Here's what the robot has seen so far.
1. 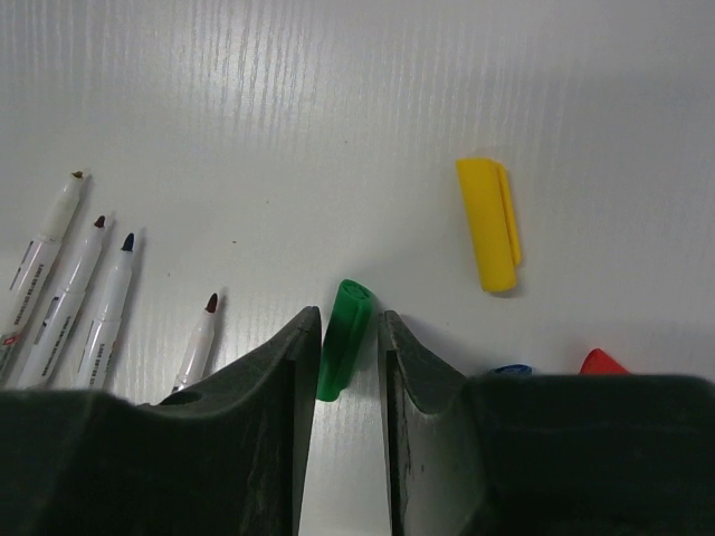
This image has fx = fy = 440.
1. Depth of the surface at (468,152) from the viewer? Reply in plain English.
The range from the camera to the surface at (468,152) is 0.141m.
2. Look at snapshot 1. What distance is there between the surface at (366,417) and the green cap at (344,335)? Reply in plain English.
As the crow flies, the surface at (366,417) to the green cap at (344,335) is 0.033m.
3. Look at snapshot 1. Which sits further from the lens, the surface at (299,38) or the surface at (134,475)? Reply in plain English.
Comparing how far the surface at (134,475) and the surface at (299,38) are from the camera, the farther is the surface at (299,38).
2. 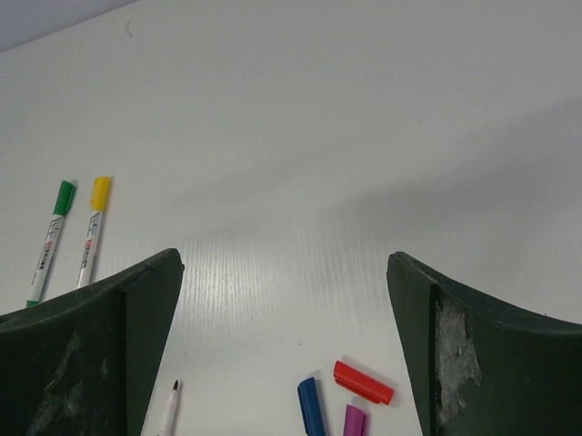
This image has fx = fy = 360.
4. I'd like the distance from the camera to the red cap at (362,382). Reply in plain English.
In this image, the depth of the red cap at (362,382) is roughly 0.239m.
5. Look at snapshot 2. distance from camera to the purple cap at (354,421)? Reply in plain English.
The distance from the camera to the purple cap at (354,421) comes out to 0.233m.
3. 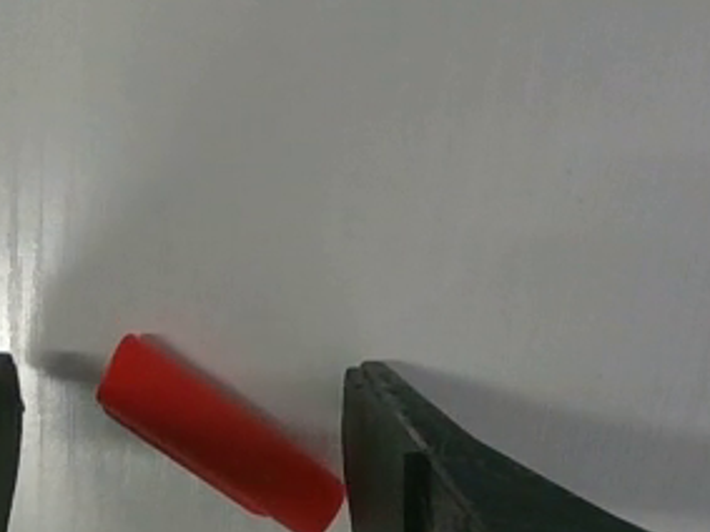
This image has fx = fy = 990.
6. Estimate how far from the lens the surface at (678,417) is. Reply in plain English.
The surface at (678,417) has a depth from the camera of 0.154m.
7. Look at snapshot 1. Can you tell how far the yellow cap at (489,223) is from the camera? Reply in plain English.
The yellow cap at (489,223) has a depth from the camera of 0.135m.
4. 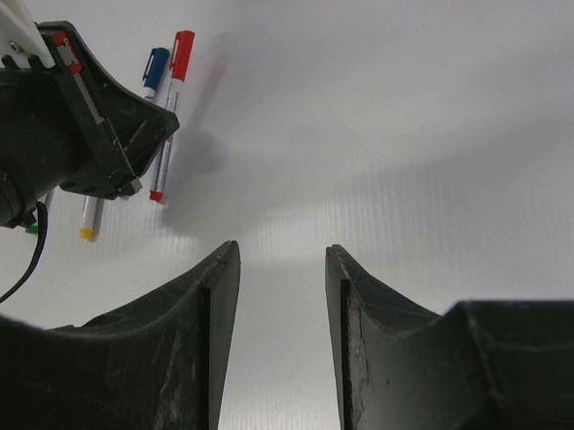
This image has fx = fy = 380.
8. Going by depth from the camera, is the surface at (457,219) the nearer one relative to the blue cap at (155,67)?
yes
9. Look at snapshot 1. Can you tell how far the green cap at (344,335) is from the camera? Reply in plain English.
The green cap at (344,335) lies at roughly 0.149m from the camera.
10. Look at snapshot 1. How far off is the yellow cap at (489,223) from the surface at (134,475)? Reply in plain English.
The estimated distance from the yellow cap at (489,223) to the surface at (134,475) is 0.116m.
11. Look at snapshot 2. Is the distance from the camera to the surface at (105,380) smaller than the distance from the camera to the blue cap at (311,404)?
yes
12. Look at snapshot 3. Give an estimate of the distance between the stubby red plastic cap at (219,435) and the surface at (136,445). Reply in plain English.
From the stubby red plastic cap at (219,435) to the surface at (136,445) it is 0.017m.
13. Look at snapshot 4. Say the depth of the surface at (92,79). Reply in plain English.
The range from the camera to the surface at (92,79) is 0.209m.
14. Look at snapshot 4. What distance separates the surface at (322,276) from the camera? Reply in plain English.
From where the picture was taken, the surface at (322,276) is about 0.264m away.
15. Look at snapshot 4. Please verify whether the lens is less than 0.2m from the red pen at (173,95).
no
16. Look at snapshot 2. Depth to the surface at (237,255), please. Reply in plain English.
In camera coordinates, the surface at (237,255) has a depth of 0.312m.
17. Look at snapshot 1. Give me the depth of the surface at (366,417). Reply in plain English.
Along the camera's viewing axis, the surface at (366,417) is 0.159m out.
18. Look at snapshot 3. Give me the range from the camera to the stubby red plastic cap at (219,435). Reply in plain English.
The distance between the lens and the stubby red plastic cap at (219,435) is 0.148m.
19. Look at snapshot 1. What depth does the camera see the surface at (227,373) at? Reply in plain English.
The distance from the camera to the surface at (227,373) is 0.090m.
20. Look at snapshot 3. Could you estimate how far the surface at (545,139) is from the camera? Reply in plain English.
Seen from the camera, the surface at (545,139) lies at a depth of 0.140m.
